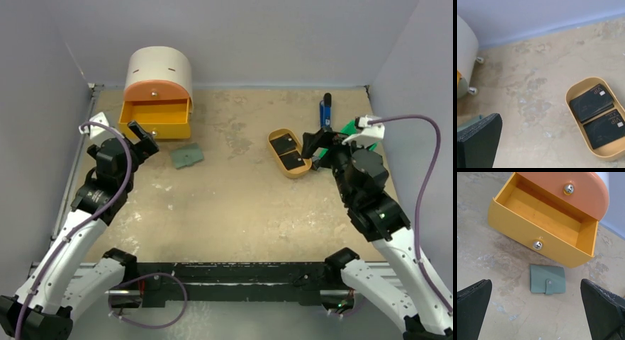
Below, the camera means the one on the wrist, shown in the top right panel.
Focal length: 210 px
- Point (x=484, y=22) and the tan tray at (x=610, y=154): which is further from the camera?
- Point (x=484, y=22).
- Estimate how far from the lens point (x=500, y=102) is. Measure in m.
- 0.618 meters.
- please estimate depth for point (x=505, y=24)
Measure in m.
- 0.720 meters.
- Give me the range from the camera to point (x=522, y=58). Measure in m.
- 0.684 meters.
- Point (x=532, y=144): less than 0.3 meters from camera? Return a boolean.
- False
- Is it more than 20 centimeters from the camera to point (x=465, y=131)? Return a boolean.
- False
